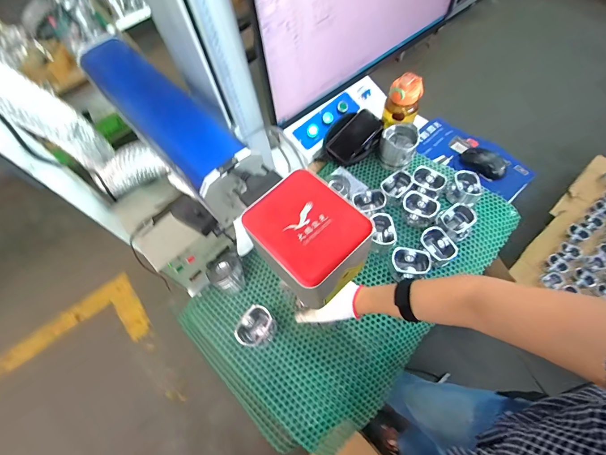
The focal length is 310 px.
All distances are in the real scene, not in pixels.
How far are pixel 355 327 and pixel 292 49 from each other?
0.511 metres

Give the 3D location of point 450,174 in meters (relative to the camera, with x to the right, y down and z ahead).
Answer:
(0.371, -0.133, 0.779)

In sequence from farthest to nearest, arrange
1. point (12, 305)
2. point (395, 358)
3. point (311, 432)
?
point (12, 305) → point (395, 358) → point (311, 432)

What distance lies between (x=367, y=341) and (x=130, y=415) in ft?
3.826

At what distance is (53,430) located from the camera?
1.248 metres

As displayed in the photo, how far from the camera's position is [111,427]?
1228 mm

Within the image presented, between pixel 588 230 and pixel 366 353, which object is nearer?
pixel 366 353

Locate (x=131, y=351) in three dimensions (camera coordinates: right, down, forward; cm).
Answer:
(-75.1, 54.4, 135.7)

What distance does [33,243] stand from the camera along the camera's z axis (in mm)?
1586

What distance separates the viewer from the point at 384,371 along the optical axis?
59.9 centimetres

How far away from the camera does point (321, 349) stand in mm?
605

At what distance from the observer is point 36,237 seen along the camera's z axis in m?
1.605

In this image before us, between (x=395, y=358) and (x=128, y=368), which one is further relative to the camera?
(x=128, y=368)

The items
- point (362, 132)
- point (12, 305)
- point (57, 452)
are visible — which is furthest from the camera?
point (12, 305)

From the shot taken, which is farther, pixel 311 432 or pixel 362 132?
pixel 362 132

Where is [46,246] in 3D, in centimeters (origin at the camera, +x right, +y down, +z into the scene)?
(-131.1, 10.0, 158.7)

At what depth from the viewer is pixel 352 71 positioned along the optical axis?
640 mm

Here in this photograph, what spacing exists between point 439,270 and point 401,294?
0.814 feet

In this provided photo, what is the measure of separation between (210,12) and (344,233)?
1.104 feet

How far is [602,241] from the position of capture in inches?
48.65

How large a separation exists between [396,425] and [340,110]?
41.87 inches

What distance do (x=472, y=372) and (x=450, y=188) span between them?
98.0 cm

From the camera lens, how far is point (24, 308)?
1470 mm
